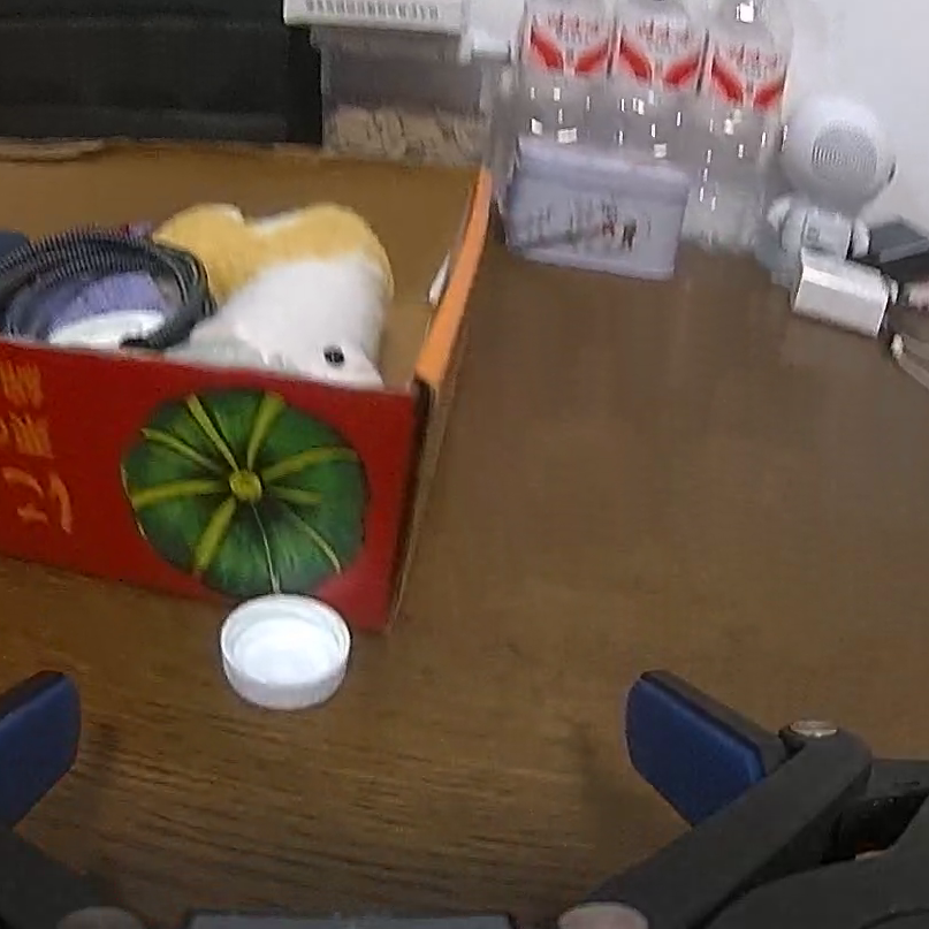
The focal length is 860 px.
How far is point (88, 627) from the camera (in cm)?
20.7
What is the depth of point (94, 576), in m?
0.22
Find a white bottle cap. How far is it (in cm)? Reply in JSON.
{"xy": [284, 646], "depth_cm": 19.4}
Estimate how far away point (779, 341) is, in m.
0.41
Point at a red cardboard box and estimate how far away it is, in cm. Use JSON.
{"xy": [143, 470], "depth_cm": 19.6}
